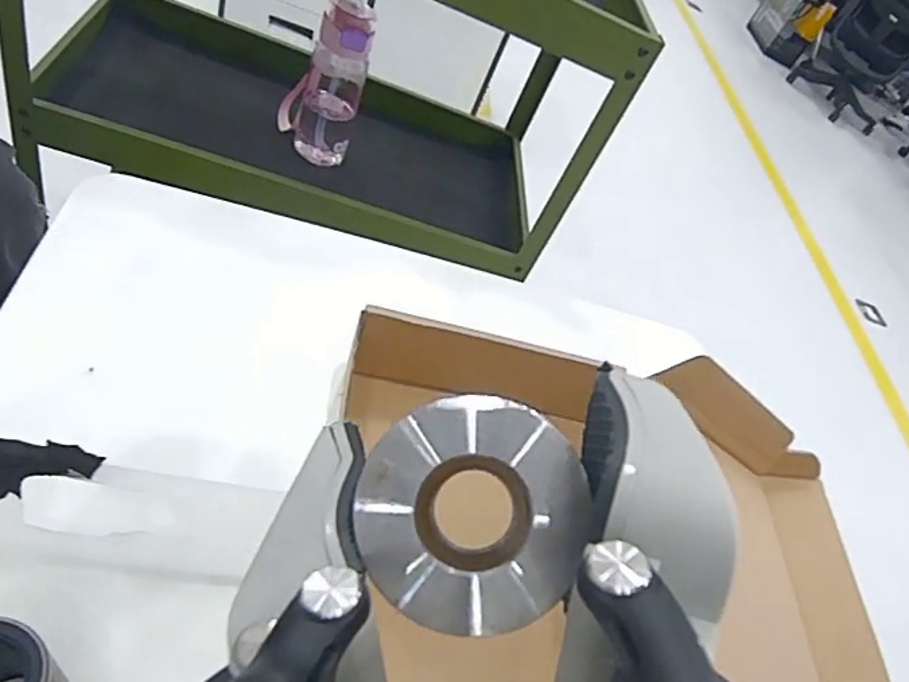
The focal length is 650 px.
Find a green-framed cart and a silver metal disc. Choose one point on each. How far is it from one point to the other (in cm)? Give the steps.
Green-framed cart: pixel (158, 89), depth ≈ 88.0 cm
Silver metal disc: pixel (450, 588), depth ≈ 11.0 cm
Gap in the image plane ≈ 68.4 cm
Depth gap = 88.0 - 11.0 = 77.0 cm
Distance = √(gap in the image plane² + depth gap²) = √(68.4² + 77.0²) = 103.0 cm
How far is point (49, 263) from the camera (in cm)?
45.9
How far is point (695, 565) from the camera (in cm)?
9.9
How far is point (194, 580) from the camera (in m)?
0.373
